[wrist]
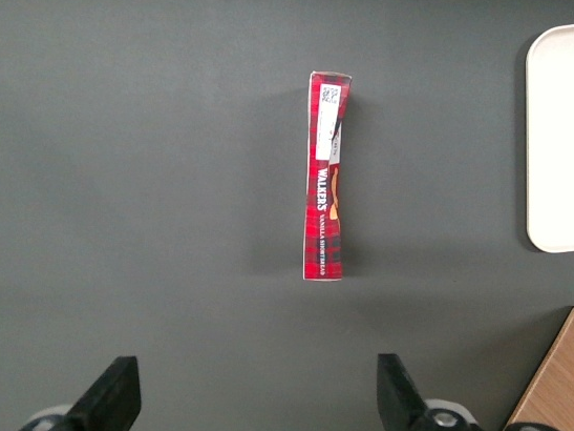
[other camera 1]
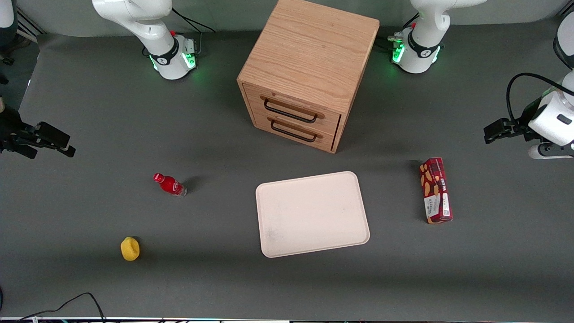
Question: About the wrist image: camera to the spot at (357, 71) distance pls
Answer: 488mm

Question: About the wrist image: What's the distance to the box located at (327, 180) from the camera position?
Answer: 409mm

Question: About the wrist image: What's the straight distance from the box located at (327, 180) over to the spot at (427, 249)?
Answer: 195mm

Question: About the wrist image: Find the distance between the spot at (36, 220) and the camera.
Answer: 538mm

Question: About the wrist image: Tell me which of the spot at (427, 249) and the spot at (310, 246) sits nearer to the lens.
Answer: The spot at (310, 246)

